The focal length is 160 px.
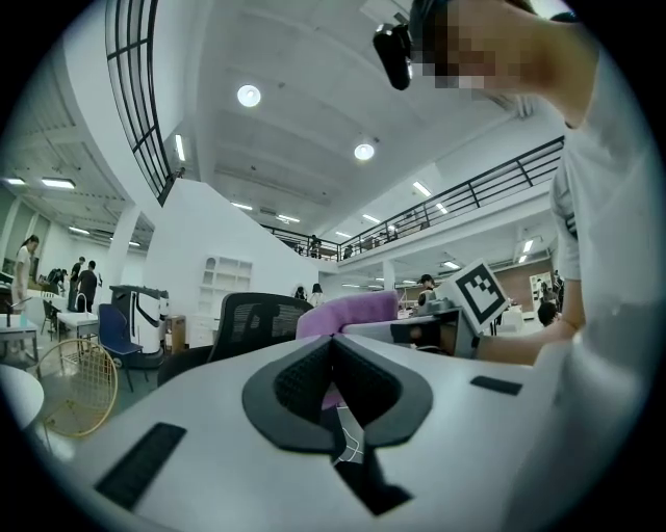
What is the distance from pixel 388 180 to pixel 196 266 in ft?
19.188

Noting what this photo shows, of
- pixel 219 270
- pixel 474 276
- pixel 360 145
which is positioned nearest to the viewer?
pixel 474 276

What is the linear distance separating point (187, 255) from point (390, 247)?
4.570 metres

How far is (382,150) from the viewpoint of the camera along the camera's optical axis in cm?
402.4

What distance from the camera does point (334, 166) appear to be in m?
4.934

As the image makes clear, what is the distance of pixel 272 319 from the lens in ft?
1.225

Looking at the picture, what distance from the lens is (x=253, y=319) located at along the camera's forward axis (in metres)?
0.323

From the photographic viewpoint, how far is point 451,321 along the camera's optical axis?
4.67 inches

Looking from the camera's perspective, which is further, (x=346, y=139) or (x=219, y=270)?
(x=346, y=139)

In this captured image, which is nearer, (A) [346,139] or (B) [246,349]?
(B) [246,349]

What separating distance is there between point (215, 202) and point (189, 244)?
1.089 metres

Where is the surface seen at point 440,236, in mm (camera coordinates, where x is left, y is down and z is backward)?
(-2366, -506, -2930)

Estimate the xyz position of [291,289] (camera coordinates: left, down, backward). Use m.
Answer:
(0.852, 0.657, -3.388)

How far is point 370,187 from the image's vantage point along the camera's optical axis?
5.358 metres

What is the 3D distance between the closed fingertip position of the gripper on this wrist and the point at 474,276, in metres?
0.143

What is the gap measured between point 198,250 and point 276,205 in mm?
5083

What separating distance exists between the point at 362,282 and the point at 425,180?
4977 mm

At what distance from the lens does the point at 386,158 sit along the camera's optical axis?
4.228 metres

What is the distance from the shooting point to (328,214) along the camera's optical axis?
7396mm

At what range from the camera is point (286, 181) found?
5648 millimetres

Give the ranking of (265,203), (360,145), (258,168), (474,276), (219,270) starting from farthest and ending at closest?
(265,203), (258,168), (360,145), (219,270), (474,276)

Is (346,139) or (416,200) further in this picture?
(416,200)

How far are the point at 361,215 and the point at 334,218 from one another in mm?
1317

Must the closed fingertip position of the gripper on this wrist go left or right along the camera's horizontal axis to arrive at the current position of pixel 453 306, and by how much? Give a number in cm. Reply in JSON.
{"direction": "right", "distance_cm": 11.1}

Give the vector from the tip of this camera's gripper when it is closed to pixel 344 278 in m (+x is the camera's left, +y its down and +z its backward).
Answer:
(-0.644, 0.793, -6.756)

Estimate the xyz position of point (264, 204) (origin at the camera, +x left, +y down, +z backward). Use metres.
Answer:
(3.072, -2.632, -6.828)

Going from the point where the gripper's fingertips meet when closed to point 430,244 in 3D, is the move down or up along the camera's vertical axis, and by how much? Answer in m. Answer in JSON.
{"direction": "up", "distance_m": 0.394}
